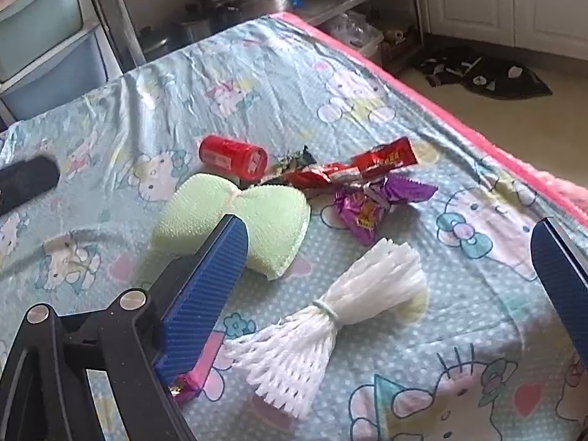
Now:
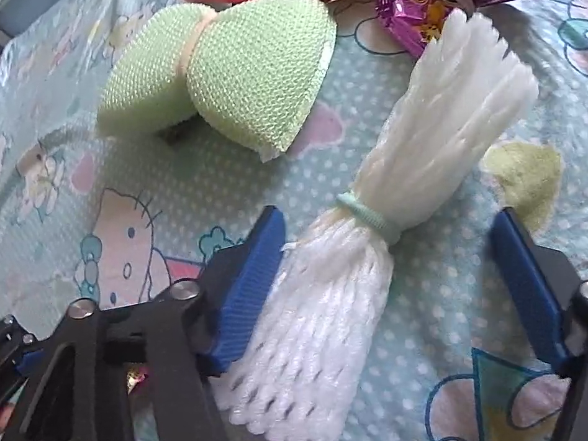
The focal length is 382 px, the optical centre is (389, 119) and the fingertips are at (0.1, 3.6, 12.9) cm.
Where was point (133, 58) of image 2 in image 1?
[185, 207]
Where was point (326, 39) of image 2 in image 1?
[304, 217]
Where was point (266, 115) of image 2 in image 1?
[272, 256]
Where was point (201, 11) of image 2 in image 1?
[230, 187]
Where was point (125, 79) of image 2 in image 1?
[179, 219]
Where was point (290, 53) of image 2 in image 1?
[285, 224]
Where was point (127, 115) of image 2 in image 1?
[178, 242]
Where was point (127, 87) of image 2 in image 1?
[182, 225]
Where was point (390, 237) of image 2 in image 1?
[339, 326]
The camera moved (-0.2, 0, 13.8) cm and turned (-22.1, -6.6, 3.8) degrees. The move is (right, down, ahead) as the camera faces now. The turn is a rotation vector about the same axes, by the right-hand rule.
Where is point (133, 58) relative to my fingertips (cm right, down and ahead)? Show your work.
Same point in image 1: (185, 207)
Lens distortion: too large to triangulate
Estimated depth ≈ 16.4 cm
Right of the camera ≈ -13.2 cm
Down from the camera ≈ -3.2 cm
Offset = (right, down, depth) − fingertips = (-13.2, -3.2, 16.4) − (0.1, 3.6, 12.9) = (-13.3, -6.8, 3.5) cm
Would closing now pinch that exact spot? no
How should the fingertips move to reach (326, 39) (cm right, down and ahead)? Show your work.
Same point in image 1: (304, 217)
Lens distortion: too large to triangulate
Estimated depth ≈ 17.0 cm
Right of the camera = (x − centre x) × depth ÷ focal length = (326 − 389) × 17.0 ÷ 382 = -2.8 cm
Down from the camera = (y − centre y) × depth ÷ focal length = (39 − 119) × 17.0 ÷ 382 = -3.6 cm
Offset = (right, down, depth) − fingertips = (-2.8, -3.6, 17.0) − (0.1, 3.6, 12.9) = (-2.9, -7.2, 4.1) cm
Would closing now pinch that exact spot? no
